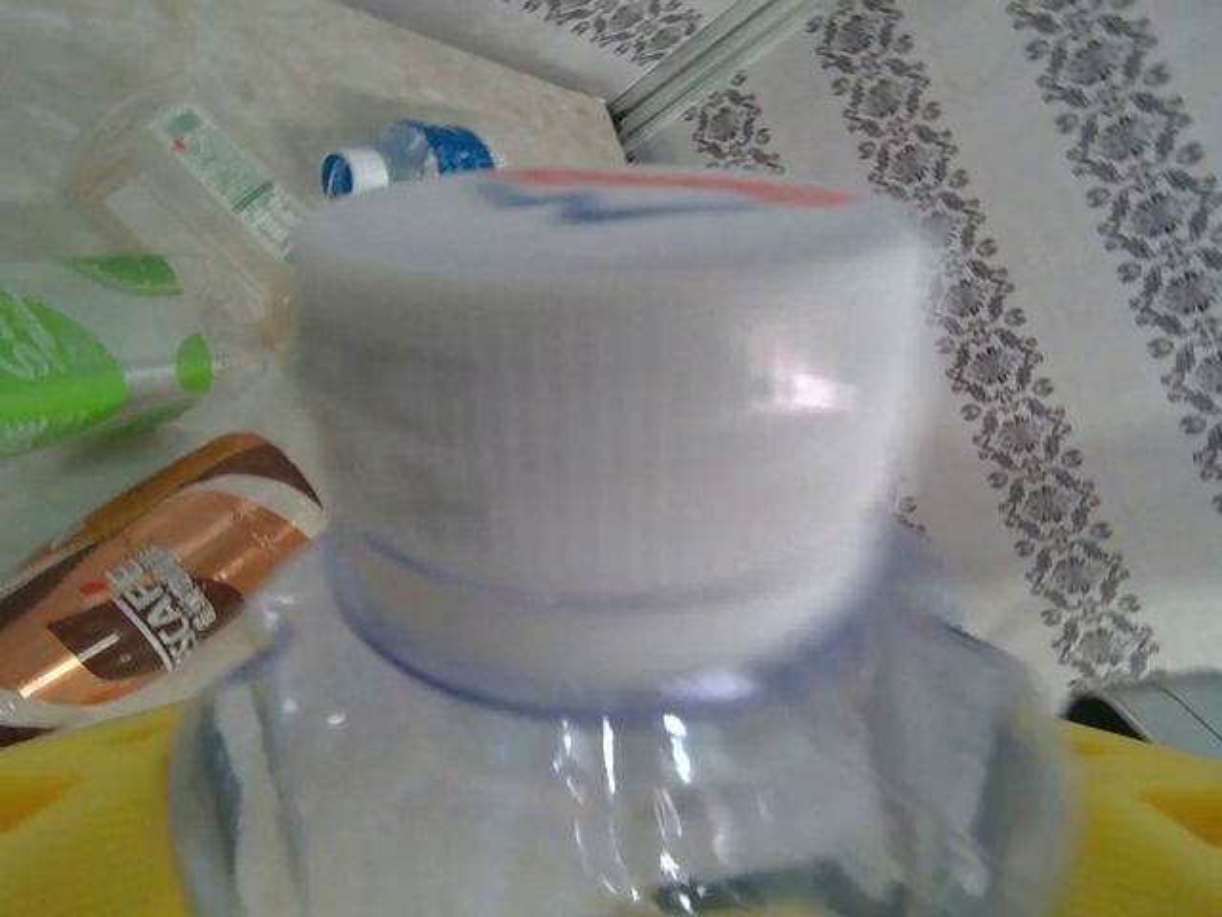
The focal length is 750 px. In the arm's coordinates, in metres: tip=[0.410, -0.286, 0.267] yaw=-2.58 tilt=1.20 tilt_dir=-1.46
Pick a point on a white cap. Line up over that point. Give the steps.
White cap: pixel (354, 170)
Where the gripper would land: (17, 837)
Offset right in the image ≈ 0.025 m
Offset up in the image ≈ 0.295 m
Image right, in the arm's axes = (cos(yaw), sin(yaw)) = (cos(-2.58), sin(-2.58)) = (-0.846, -0.533)
Image up, in the arm's axes = (-sin(yaw), cos(yaw)) = (0.533, -0.846)
Move = offset right × image right + offset up × image up = 0.025 × (-0.846, -0.533) + 0.295 × (0.533, -0.846) = (0.136, -0.263) m
New position = tip + move = (0.410, -0.286) + (0.136, -0.263) = (0.546, -0.549) m
Distance to move = √(0.136² + (-0.263)²) = 0.296 m
Already lined up (within 0.02 m)? 0.296 ≥ 0.02, so no
